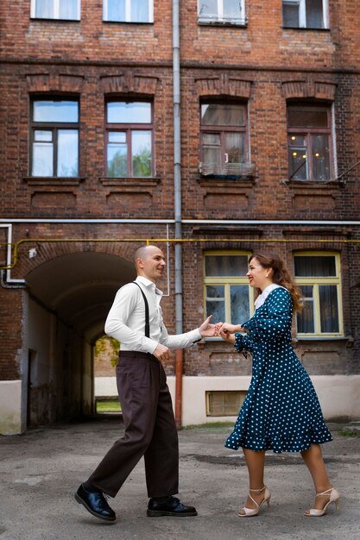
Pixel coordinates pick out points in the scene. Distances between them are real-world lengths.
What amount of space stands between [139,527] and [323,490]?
1384 mm

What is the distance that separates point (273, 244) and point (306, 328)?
2010 mm

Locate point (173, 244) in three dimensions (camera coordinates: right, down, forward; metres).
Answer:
(-0.15, -0.55, 15.09)

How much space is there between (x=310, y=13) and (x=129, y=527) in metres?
14.5

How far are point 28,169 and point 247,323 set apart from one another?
10809mm

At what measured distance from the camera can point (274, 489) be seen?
21.6 ft

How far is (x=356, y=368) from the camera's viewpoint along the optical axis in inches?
601

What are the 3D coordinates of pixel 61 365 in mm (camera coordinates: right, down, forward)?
(-3539, 2854, 20844)

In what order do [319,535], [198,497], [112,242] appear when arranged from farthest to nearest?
[112,242]
[198,497]
[319,535]

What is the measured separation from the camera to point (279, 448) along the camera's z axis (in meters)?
5.06

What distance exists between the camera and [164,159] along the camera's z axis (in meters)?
15.5

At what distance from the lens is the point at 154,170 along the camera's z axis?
51.1 ft

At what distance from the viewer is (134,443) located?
16.5 feet

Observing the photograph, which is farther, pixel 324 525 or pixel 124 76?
pixel 124 76

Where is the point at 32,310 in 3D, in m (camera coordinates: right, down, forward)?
(-3.34, 0.93, 15.76)

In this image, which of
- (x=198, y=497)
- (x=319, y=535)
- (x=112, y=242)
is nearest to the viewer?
(x=319, y=535)

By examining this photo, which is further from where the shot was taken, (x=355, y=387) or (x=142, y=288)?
(x=355, y=387)

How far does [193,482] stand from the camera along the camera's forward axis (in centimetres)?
713

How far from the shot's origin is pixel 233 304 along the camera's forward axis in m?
15.5

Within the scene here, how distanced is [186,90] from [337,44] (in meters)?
3.81

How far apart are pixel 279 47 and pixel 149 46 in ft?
9.84

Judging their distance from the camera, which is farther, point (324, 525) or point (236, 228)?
point (236, 228)

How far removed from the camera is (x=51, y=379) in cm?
1861
